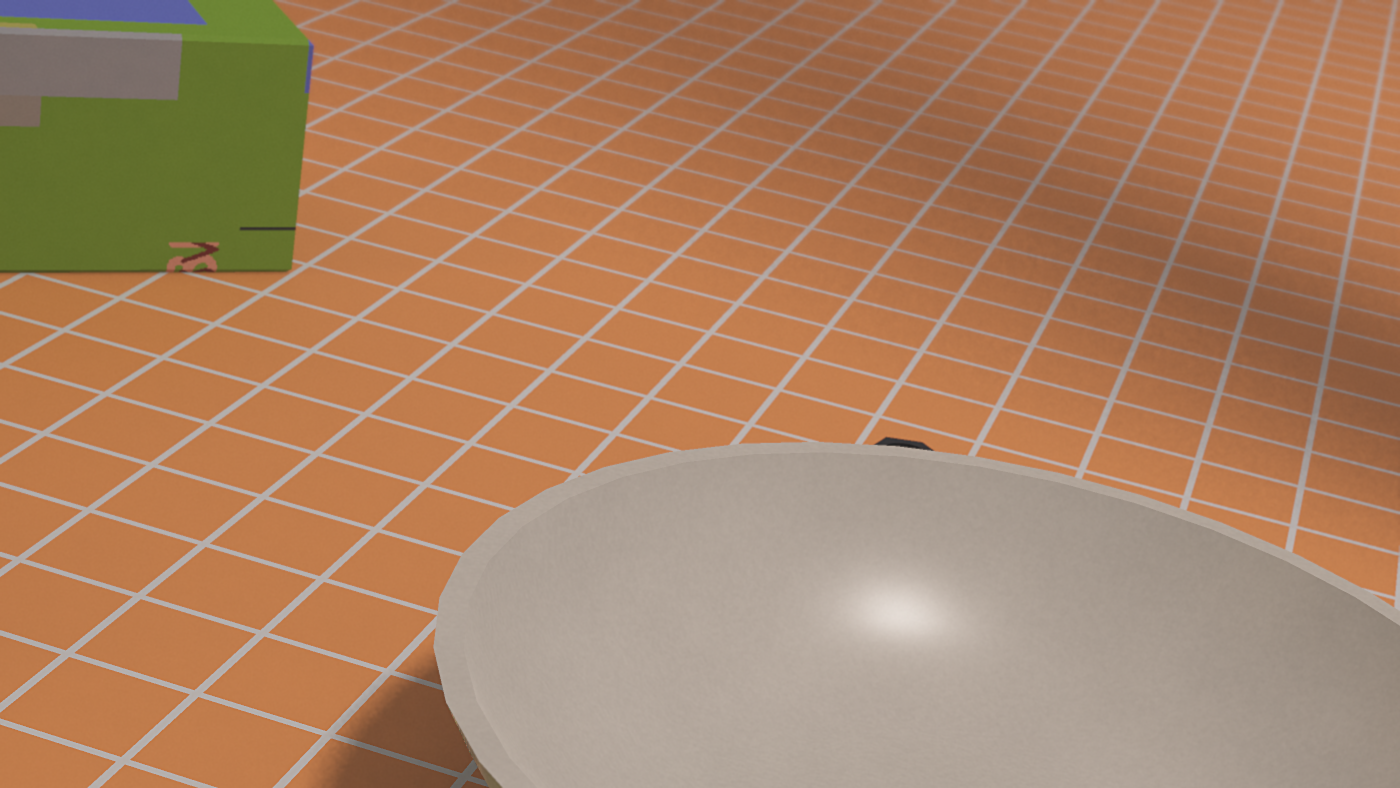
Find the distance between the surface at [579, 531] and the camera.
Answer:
27.7 cm.
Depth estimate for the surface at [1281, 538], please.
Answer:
36.5 cm.
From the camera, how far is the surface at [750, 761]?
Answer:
27.4 cm.
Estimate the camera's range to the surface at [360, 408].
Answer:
35.6 cm.
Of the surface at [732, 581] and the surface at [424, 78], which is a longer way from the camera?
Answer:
The surface at [424, 78].
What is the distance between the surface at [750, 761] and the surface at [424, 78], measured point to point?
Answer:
27.4 cm.
